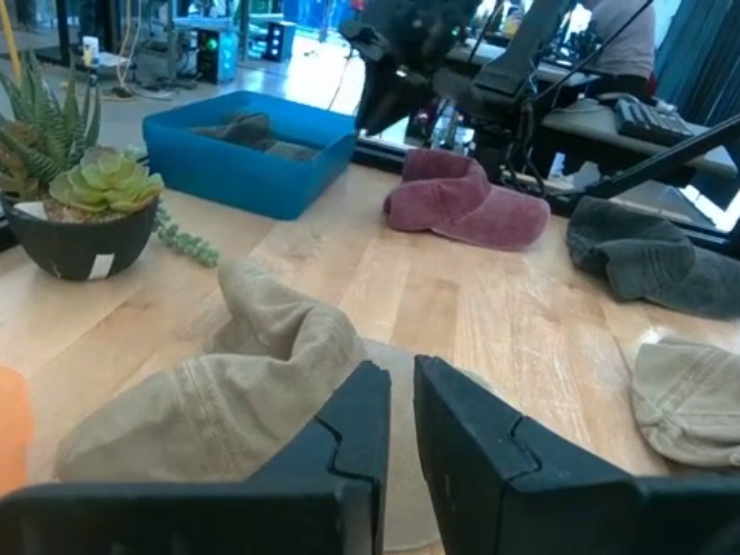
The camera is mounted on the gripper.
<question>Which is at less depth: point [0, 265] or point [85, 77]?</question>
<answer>point [0, 265]</answer>
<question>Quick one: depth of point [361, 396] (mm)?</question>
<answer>roughly 83 mm</answer>
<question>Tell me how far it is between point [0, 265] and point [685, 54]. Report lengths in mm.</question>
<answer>roughly 5144 mm</answer>
